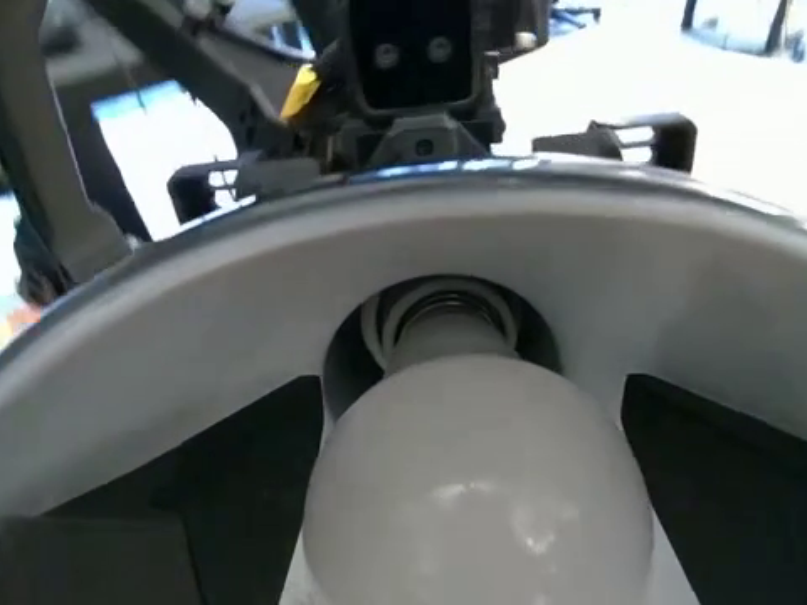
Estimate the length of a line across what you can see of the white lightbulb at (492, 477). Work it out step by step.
Physical span ≈ 4.9 cm
Edges: (311, 477), (643, 477)
Span in the image = 643 - 311 = 332 px
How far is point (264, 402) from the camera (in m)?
0.09
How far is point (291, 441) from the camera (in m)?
0.09
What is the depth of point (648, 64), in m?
1.16
